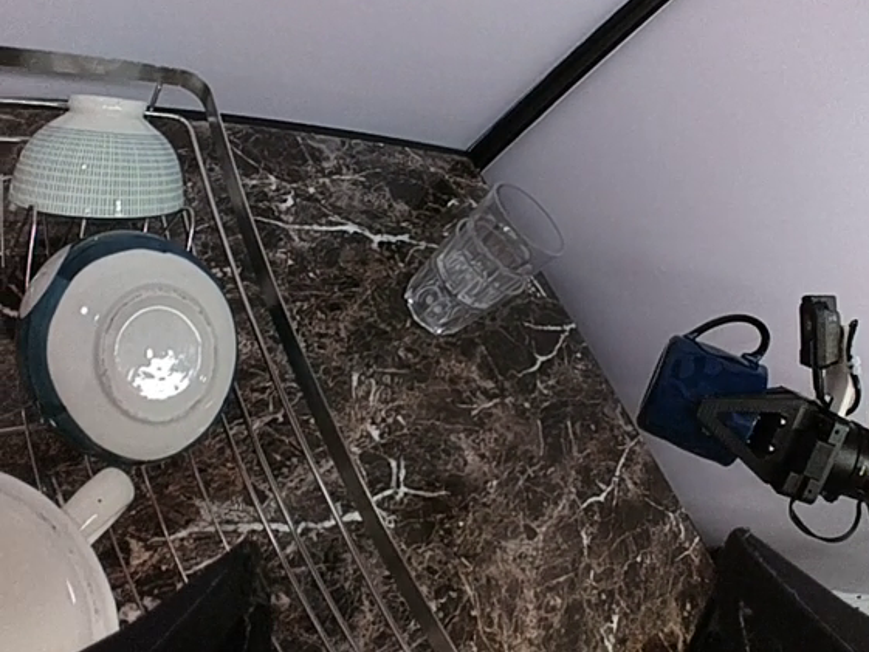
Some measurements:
**If the gripper swept sideways toward the mug at <70, 575>, which of its sides, left or right, would the gripper reach first, as seen from the camera?**
right

**On a round trip from its current spot to the mug at <70, 575> and back, does the gripper's outbound leg head left in the camera view?**
yes

